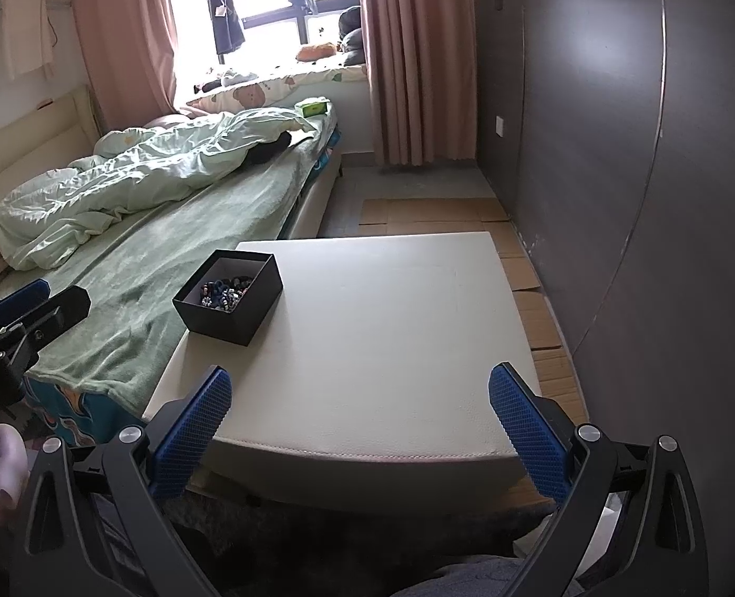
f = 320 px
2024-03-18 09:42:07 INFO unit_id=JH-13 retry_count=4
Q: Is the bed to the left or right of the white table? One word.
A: Left
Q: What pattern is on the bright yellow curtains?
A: The curtains are plain pink, not yellow.
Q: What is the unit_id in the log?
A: JH-13
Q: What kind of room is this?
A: A bedroom
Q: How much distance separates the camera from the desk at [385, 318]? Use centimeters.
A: About 39.1 cm
